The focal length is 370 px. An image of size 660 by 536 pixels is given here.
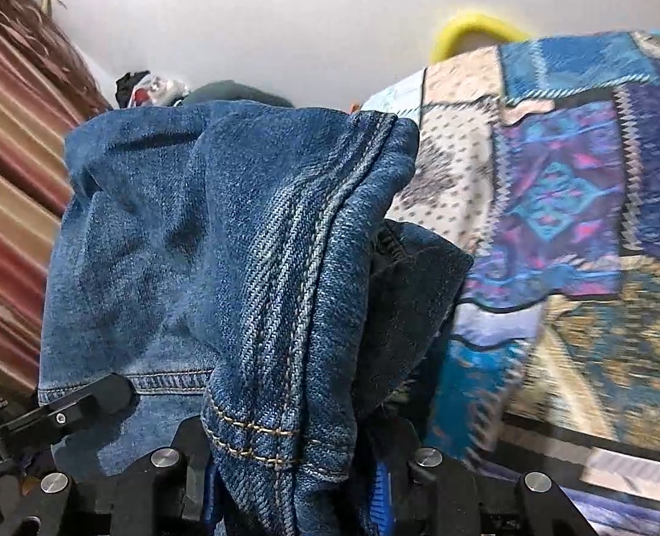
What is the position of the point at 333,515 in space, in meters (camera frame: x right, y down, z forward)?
(0.002, 0.060, 0.076)

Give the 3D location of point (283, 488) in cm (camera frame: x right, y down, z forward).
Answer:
(-1.0, 5.0, 7.3)

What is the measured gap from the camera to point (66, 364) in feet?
0.45

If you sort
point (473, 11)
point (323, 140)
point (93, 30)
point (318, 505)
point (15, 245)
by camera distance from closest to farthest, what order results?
point (318, 505)
point (323, 140)
point (473, 11)
point (15, 245)
point (93, 30)

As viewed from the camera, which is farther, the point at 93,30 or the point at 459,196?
the point at 93,30

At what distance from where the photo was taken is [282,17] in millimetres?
1205

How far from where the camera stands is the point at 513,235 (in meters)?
0.34

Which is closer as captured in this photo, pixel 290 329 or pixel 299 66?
pixel 290 329

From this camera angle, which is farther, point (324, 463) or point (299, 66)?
point (299, 66)

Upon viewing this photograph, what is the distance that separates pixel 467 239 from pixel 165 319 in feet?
1.15

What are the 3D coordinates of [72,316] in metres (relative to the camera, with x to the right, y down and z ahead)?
(-0.115, 0.020, 0.137)

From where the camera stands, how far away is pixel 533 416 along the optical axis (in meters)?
0.21

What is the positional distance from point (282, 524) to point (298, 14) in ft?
4.97

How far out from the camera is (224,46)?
4.527ft

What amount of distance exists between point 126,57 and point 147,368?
2064 millimetres

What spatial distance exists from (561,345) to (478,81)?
40.1cm

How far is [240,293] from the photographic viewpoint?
0.08 m

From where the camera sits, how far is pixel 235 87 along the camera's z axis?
4.533 ft

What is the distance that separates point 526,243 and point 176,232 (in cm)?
31.1

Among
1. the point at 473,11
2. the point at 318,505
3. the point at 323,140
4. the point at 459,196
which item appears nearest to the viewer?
the point at 318,505

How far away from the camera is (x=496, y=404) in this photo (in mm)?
231

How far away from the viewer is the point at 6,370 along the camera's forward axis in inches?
44.59

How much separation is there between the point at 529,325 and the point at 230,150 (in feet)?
0.81
